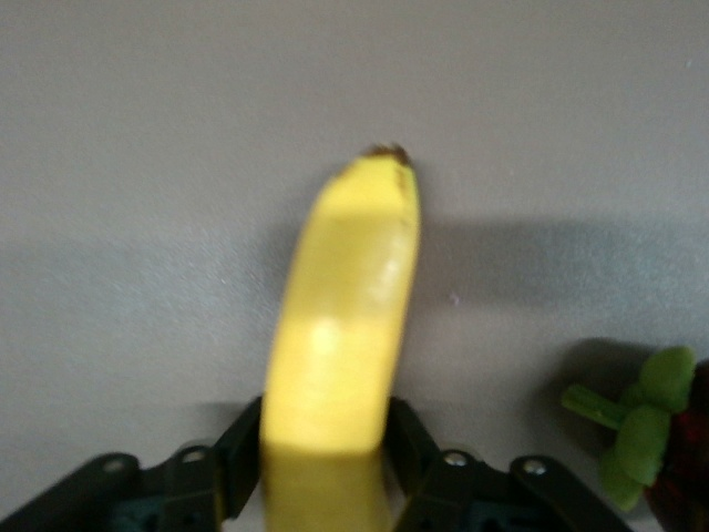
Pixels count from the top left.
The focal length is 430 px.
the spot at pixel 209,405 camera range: 15.5 cm.
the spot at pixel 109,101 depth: 15.7 cm.
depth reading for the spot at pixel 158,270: 15.6 cm.
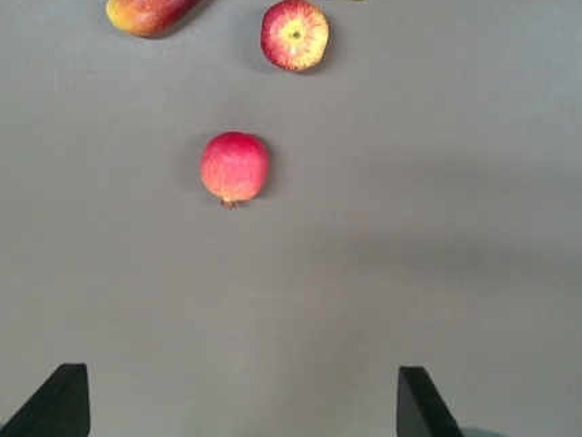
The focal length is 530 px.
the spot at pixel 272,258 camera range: 66.1 cm.
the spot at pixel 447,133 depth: 61.3 cm.
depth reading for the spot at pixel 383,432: 71.6 cm.
